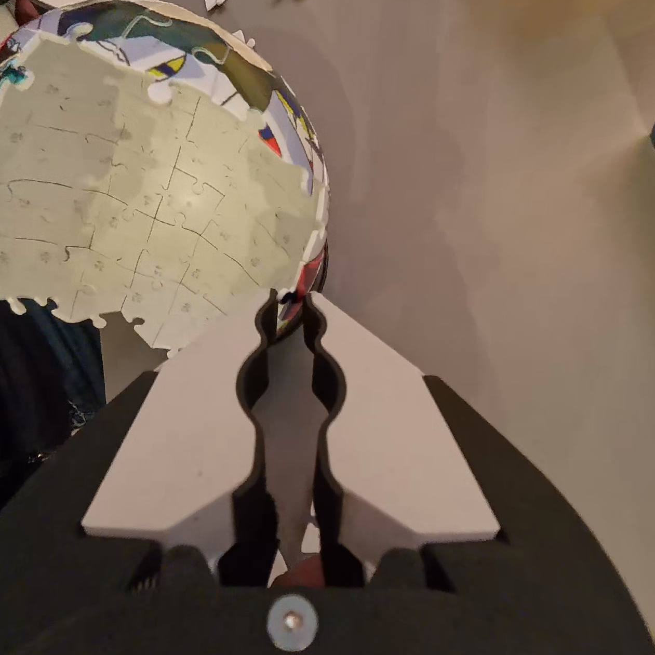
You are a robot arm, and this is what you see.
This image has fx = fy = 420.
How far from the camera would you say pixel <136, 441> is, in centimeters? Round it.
Depth: 7 centimeters.
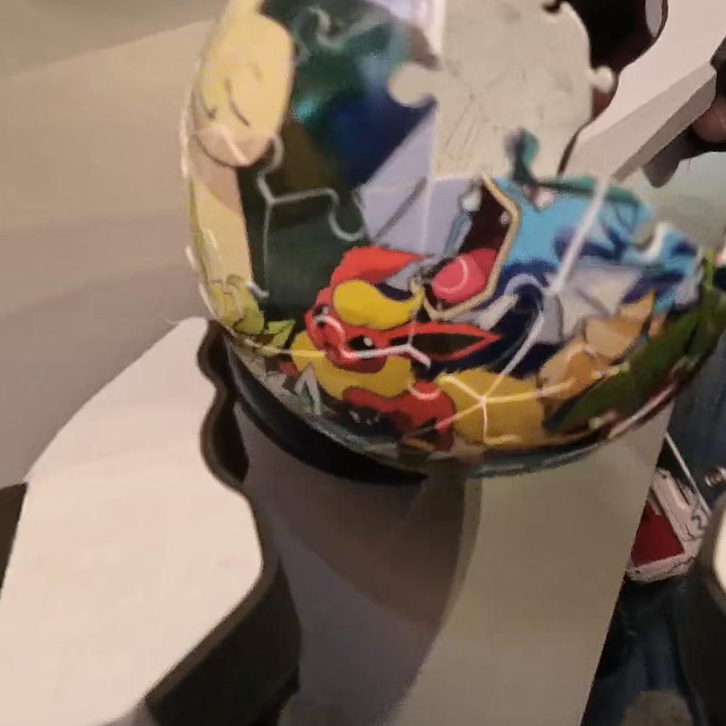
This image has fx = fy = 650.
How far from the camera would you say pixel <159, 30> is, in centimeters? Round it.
Depth: 25 centimeters.
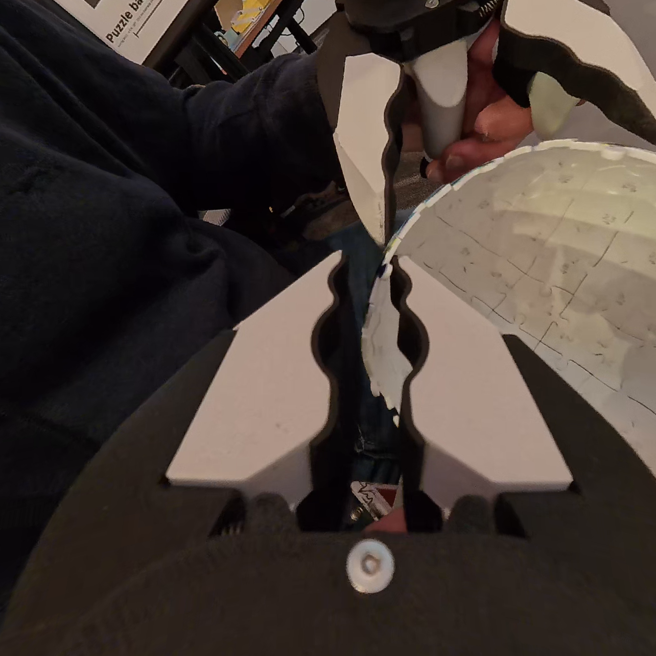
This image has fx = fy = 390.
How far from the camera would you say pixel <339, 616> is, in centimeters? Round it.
Depth: 5 centimeters.
